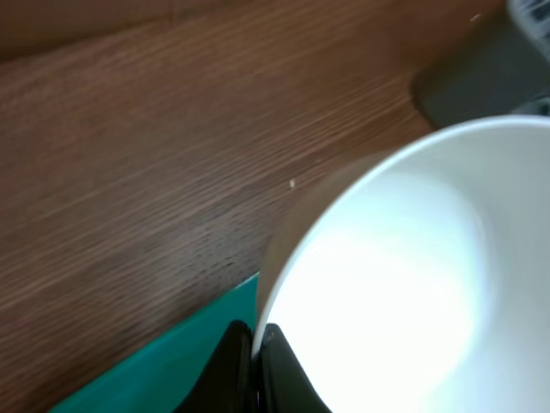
Q: Camera distance of the spot at pixel x=542, y=61?
A: 266 mm
Q: How far into the scene is the spot at pixel x=442, y=211, counting from the camera?
A: 133 mm
Q: Say the depth of the spot at pixel x=57, y=24.
A: 258 mm
Q: Looking at this photo, what's the depth of the spot at pixel x=513, y=36?
A: 271 mm
Q: Which one's further back, the spot at pixel x=102, y=249 or the spot at pixel x=540, y=79?
A: The spot at pixel x=540, y=79
Q: How far is the spot at pixel x=257, y=249 from me, looking through this camera?
A: 265 mm
